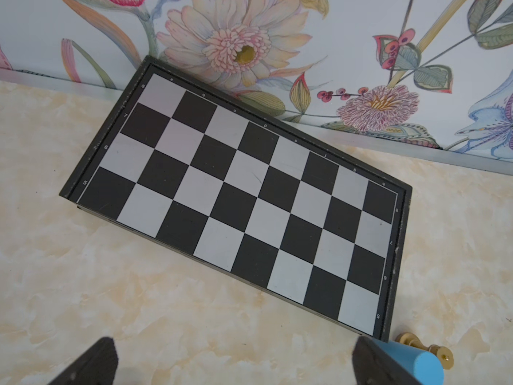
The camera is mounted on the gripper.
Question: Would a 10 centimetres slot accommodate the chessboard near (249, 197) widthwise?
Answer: No

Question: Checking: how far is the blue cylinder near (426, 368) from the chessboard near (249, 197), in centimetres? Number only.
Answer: 20.3

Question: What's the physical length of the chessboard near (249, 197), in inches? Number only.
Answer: 12.3

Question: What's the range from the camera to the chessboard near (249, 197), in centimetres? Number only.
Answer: 23.6

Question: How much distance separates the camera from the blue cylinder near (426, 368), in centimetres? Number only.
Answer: 20.6

